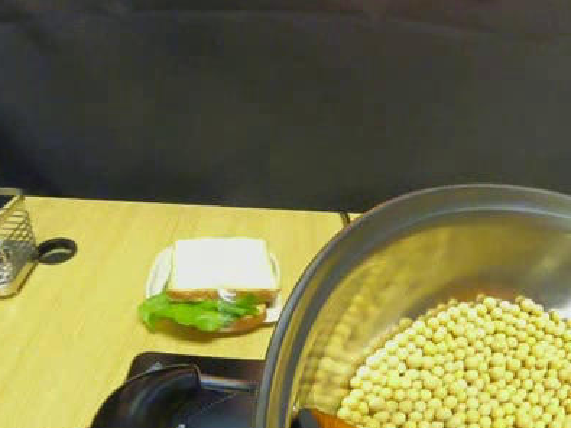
Distance from camera to pixel [140, 103]: does it exceed 1 m?
Answer:
no
what's the real distance pixel [493, 138] to pixel [564, 272]
Answer:
0.416 m
What distance is pixel [564, 272] from the camera at?
Answer:
0.230 m
Could you work out the distance between pixel [534, 135] and pixel [58, 116]?
Answer:
0.691 m
What depth does the camera see pixel [534, 135] at?
Answer:
0.585 m
